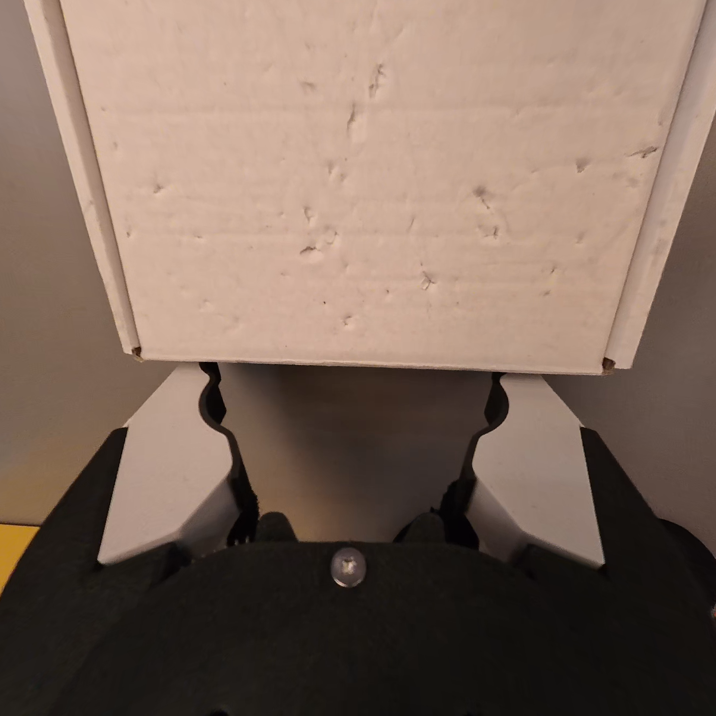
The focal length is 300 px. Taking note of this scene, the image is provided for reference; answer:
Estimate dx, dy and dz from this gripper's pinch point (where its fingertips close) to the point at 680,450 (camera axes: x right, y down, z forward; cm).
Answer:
(16.9, 6.3, 0.4)

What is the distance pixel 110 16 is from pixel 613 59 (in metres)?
0.12

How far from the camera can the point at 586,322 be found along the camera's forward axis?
0.09 meters

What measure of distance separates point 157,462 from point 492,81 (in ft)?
0.39

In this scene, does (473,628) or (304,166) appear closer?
(473,628)

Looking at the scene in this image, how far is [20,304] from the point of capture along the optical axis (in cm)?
15.2

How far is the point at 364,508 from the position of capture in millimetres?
183

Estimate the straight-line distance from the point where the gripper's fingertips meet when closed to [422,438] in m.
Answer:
0.07

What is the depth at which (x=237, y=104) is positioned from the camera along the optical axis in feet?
0.24

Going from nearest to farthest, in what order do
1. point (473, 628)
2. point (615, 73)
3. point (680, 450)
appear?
1. point (473, 628)
2. point (615, 73)
3. point (680, 450)

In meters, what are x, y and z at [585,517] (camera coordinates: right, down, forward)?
(0.046, 0.032, 0.061)

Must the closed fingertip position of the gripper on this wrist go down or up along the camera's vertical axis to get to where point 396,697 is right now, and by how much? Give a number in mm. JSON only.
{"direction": "down", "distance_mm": 57}

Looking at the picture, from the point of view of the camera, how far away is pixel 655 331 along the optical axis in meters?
0.14

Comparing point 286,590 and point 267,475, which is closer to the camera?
point 286,590

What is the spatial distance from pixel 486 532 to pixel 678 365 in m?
0.15

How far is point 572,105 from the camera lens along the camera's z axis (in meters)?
0.07

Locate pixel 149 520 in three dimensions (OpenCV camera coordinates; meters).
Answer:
(-0.042, 0.033, 0.061)

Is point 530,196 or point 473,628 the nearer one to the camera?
point 473,628

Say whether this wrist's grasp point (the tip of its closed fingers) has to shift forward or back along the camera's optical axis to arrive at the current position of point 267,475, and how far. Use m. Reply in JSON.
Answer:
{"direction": "forward", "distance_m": 0.026}

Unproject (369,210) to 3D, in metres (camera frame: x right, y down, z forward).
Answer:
(0.003, -0.040, 0.081)

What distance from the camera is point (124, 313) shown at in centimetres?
9.5

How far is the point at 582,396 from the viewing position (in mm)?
151

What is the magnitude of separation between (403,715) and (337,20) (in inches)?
4.90

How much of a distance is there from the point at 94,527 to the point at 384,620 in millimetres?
59

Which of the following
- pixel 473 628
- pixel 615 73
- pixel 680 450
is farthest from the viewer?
pixel 680 450

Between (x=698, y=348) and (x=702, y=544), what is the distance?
0.12m

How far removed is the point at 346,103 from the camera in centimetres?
7.3
